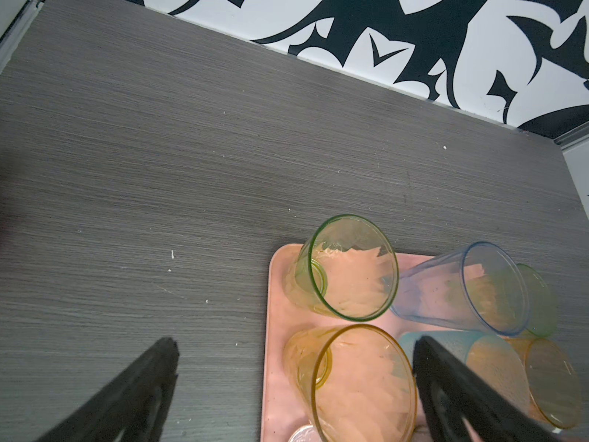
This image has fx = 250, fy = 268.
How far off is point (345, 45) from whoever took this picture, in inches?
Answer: Approx. 19.2 in.
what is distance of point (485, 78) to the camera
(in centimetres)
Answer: Approx. 54.1 cm.
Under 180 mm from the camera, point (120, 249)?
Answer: No.
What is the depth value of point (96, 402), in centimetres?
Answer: Approx. 6.3 cm.
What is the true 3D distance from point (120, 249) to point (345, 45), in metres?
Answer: Approx. 0.515 m.
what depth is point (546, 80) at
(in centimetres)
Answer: Approx. 54.2 cm.
